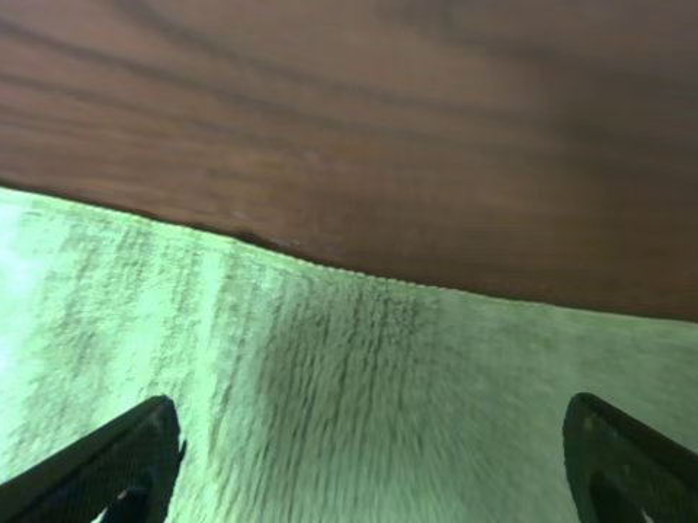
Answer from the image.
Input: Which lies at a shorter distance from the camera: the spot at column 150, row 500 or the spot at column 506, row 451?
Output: The spot at column 150, row 500
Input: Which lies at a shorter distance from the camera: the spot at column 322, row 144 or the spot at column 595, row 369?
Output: The spot at column 595, row 369
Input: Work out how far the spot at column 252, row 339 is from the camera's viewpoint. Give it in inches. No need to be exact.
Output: 5 in
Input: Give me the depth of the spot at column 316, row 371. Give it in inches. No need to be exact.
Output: 5 in
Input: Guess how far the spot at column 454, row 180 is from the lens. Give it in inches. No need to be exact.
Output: 5 in
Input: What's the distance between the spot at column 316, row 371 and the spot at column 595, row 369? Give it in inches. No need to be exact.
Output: 3 in
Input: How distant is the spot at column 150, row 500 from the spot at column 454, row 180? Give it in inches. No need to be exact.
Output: 4 in
